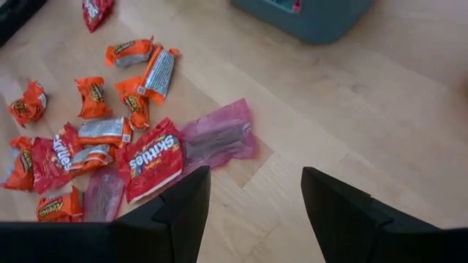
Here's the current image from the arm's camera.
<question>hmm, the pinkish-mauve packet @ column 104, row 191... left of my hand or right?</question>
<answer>Left for the pinkish-mauve packet @ column 104, row 191.</answer>
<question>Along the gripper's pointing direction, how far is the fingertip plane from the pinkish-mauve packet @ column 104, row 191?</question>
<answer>135 mm more.</answer>
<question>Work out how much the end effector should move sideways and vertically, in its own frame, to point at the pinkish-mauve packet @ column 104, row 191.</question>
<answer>It's 162 mm to the left and 103 mm down.</answer>
